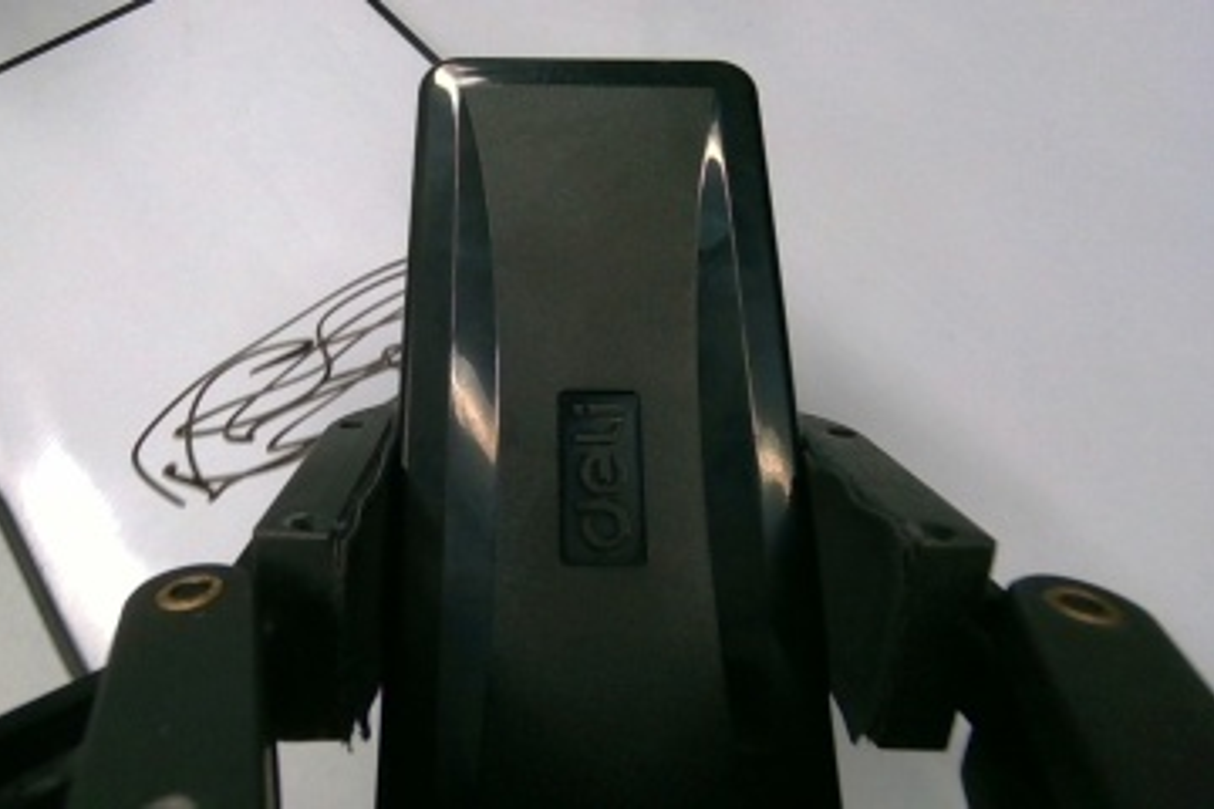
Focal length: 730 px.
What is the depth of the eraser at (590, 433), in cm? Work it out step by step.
Actual size ≈ 4.4 cm
Edges: (402, 433), (794, 433)
Size in pixels = 794 - 402 = 392 px
Depth = focal length * actual size / size in pixels = 730 * 4.4 / 392 = 8.2 cm
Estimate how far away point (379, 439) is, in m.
0.086
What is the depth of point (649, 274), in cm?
8.3
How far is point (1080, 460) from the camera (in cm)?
16.4
